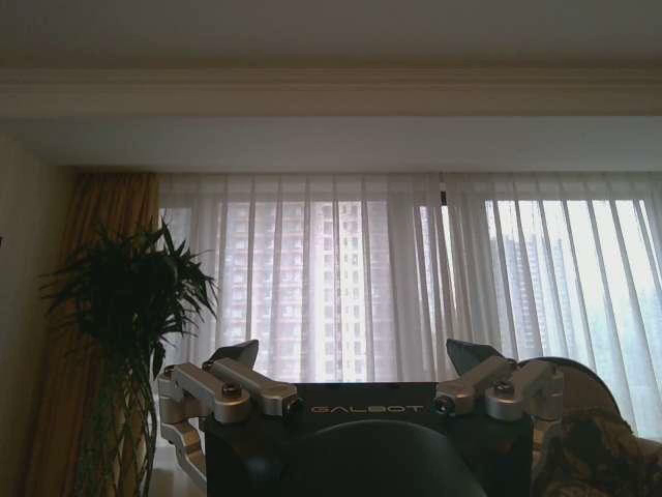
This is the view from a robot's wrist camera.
the curtains at (414, 281) observed depth (m):
2.69
the spot at (595, 261) distance to camera (m):
2.77
lens-to-potted plant at (129, 301) distance (m):
1.79
distance camera to the spot at (6, 380) (m):
2.10
the spot at (173, 237) or the spot at (107, 454) farther away:
spot at (173, 237)
